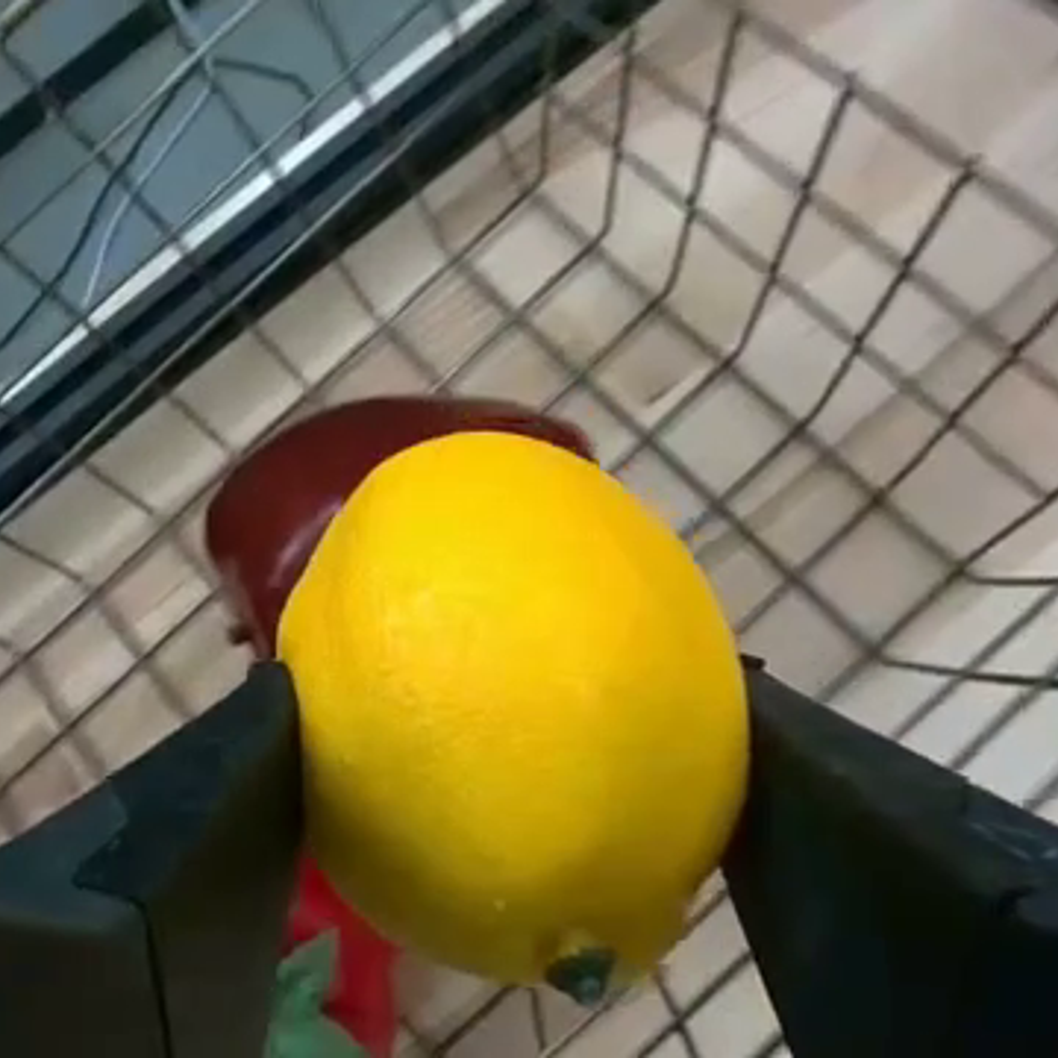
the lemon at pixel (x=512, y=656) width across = 5 centimetres.
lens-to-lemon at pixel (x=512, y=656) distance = 9 centimetres.
